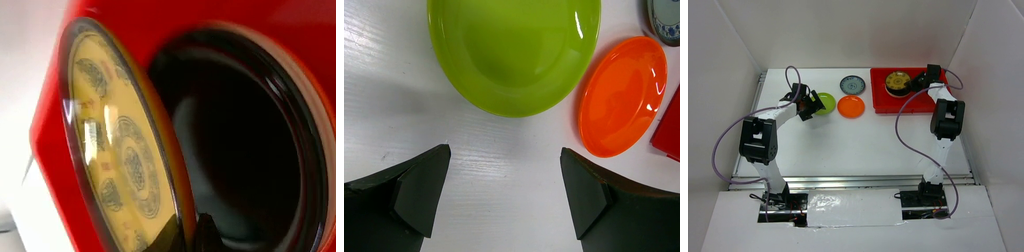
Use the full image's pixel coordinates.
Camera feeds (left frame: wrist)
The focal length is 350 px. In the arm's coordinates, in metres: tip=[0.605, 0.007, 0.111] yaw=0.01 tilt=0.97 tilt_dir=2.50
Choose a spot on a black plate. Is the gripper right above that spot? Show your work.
Black plate: at (269, 162)
Going straight down, the gripper lands at: (262, 194)
Gap right in the picture ≈ 0.003 m
Gap up in the picture ≈ 0.018 m
Picture right, in the arm's axes = (cos(yaw), sin(yaw)) = (cos(0.01), sin(0.01)) = (1.000, 0.010)
Picture up, in the arm's axes = (-sin(yaw), cos(yaw)) = (-0.010, 1.000)
Move = gap right * picture right + gap up * picture up = 0.003 * (1.000, 0.010) + 0.018 * (-0.010, 1.000) = (0.003, 0.018) m
New position = tip + move = (0.605, 0.007) + (0.003, 0.018) = (0.608, 0.025) m
Length of the move = sqrt(0.003^2 + 0.018^2) = 0.018 m
Lined up (within 0.02 m)? 0.018 < 0.02, so yes
